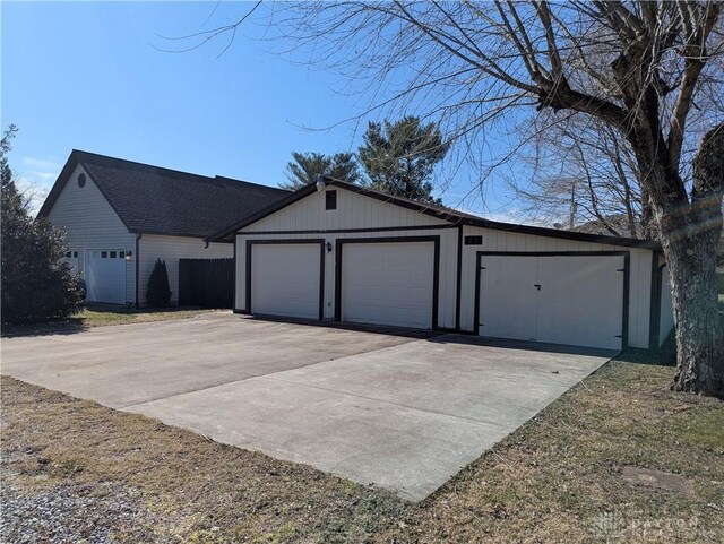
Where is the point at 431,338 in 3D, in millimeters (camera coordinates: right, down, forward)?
(1522, 1460, 10773)

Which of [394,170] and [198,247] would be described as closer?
[394,170]

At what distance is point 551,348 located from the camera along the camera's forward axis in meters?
9.76

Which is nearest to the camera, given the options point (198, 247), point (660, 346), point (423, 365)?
point (423, 365)

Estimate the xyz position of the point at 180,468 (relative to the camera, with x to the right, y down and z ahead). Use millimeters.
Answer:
(-1349, 1462, 3658)

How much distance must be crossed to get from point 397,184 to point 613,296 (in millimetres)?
4873

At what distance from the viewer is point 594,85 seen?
6.59 metres

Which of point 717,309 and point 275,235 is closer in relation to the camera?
point 717,309

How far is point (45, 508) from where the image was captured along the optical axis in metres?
3.09

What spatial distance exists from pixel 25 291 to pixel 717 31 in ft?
48.6

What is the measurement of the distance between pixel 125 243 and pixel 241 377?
1363cm

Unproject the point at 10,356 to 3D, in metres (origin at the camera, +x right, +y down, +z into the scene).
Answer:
(-5.85, 1.41, 8.20)

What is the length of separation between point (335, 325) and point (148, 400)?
25.1ft

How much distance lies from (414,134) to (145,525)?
5.14m

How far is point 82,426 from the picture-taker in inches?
180

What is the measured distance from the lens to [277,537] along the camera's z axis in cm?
279

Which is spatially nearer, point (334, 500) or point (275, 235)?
point (334, 500)

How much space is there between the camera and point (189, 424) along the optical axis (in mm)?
4672

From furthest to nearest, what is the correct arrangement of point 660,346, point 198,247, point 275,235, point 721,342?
point 198,247 > point 275,235 > point 660,346 > point 721,342

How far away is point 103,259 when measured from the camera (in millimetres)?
19188

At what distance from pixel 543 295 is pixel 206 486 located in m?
8.79

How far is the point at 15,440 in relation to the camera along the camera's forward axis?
13.8ft

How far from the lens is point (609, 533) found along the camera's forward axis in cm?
289
